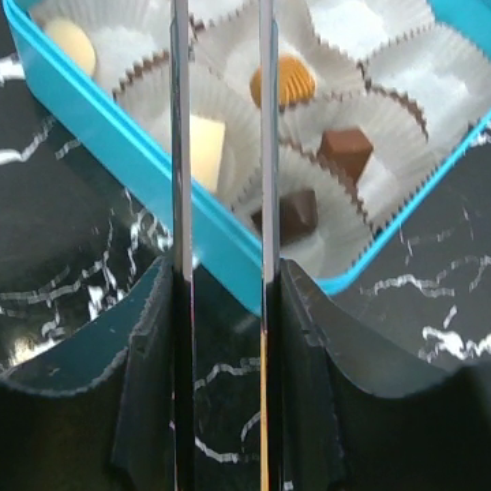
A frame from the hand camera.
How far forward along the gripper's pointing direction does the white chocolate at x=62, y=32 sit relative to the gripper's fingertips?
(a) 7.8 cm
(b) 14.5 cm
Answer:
b
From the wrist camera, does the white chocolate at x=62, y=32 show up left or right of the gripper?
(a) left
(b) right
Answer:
a
